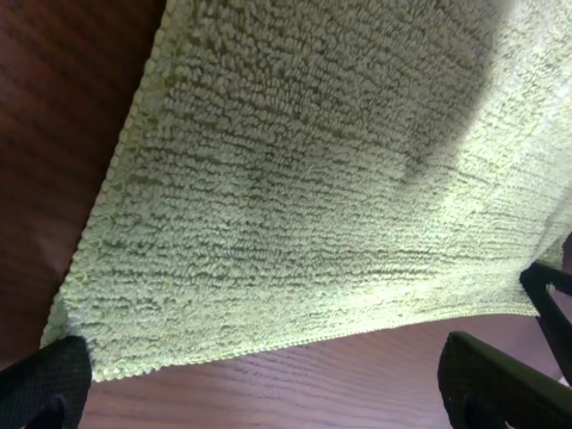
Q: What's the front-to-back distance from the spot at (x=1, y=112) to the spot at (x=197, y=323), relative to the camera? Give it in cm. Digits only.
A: 5.4
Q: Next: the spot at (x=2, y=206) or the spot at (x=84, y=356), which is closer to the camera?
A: spot at (x=2, y=206)
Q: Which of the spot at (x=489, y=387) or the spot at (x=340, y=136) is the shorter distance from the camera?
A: spot at (x=489, y=387)
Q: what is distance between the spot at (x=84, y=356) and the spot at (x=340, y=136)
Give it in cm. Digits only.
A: 8.7
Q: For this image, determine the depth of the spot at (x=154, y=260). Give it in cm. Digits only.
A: 9.3
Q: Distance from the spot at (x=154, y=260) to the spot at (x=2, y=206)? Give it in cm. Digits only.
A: 3.5
